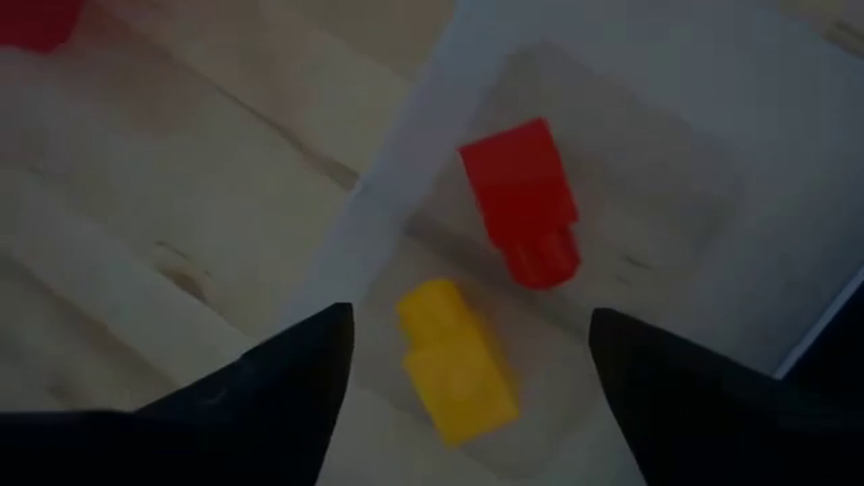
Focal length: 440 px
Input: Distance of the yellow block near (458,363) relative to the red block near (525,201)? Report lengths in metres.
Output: Somewhere around 0.064 metres.
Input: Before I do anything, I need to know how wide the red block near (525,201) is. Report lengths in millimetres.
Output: Looks like 32 millimetres.
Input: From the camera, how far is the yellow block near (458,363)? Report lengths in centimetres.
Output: 16.2 centimetres.
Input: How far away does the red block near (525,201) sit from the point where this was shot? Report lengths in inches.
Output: The depth is 6.0 inches.
